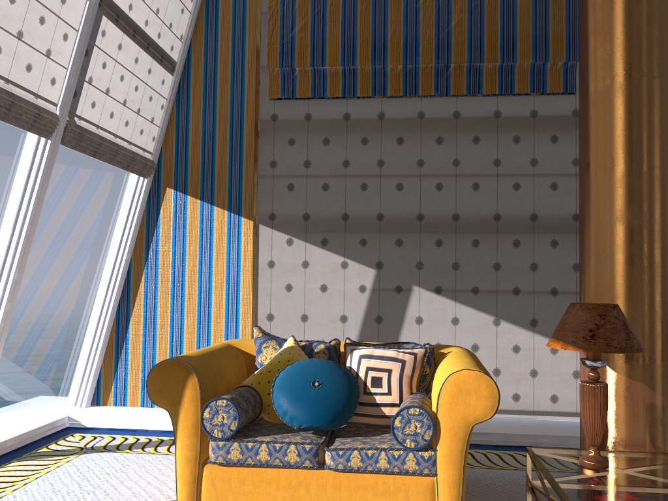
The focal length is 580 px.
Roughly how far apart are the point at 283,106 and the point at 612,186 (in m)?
3.04

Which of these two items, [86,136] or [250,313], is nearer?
[86,136]

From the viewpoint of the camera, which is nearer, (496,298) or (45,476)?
(45,476)

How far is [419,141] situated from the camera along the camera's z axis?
16.7ft

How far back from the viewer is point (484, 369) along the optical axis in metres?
2.99

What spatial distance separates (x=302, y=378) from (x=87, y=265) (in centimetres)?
2758

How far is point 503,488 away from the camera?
138 inches

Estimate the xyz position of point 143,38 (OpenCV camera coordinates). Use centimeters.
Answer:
(-161, -173, 460)

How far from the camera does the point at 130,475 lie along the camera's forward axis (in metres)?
3.64

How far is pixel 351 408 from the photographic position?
307 centimetres

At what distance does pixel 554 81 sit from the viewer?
4934mm

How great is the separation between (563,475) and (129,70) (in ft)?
30.9

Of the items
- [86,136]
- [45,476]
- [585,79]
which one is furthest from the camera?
[86,136]

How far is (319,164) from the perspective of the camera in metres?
5.18

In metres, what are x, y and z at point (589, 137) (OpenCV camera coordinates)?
(1.40, -0.68, 3.34)

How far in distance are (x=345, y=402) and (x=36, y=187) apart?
2481mm

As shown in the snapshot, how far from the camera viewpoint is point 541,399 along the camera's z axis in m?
4.90

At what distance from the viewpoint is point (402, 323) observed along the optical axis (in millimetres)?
5046

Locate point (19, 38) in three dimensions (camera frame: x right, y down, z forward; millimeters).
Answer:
(-1881, -1255, 3332)

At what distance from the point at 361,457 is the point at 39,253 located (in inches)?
1067

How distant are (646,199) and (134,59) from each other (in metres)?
3.79

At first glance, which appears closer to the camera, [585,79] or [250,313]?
[585,79]

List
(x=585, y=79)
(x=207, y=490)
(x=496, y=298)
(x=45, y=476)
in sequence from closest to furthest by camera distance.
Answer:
(x=207, y=490) → (x=585, y=79) → (x=45, y=476) → (x=496, y=298)
